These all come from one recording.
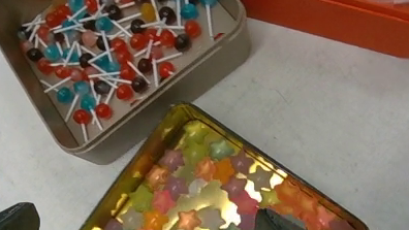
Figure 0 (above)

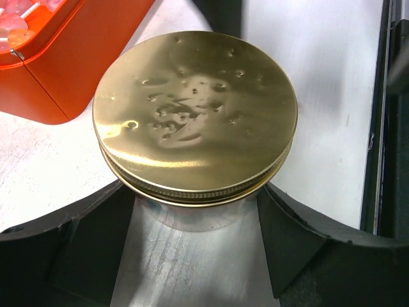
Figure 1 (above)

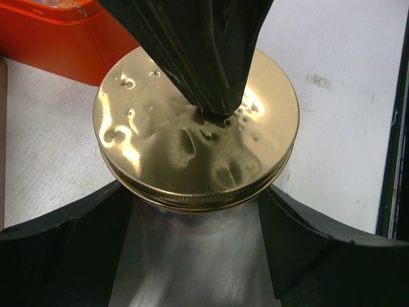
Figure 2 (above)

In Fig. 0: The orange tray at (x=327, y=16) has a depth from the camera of 307 mm.
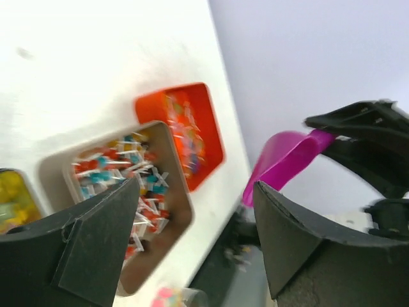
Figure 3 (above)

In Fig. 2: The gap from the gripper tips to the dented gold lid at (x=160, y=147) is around 64 mm.
